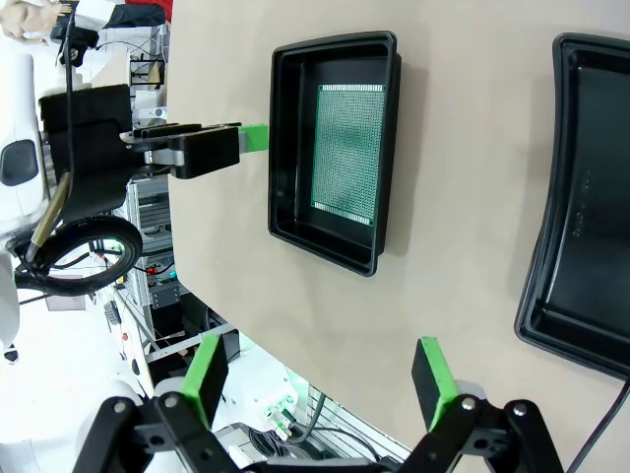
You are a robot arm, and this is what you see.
[INFO] the surface at (418, 223) or the surface at (497, 228) farther away: the surface at (418, 223)
[INFO] camera range to the surface at (452, 114): 0.228 meters
[INFO] camera depth of the surface at (123, 56): 1.199 meters
[INFO] direct distance the surface at (512, 201)–the surface at (452, 114): 0.074 meters
[INFO] depth to the surface at (512, 201): 0.211 meters
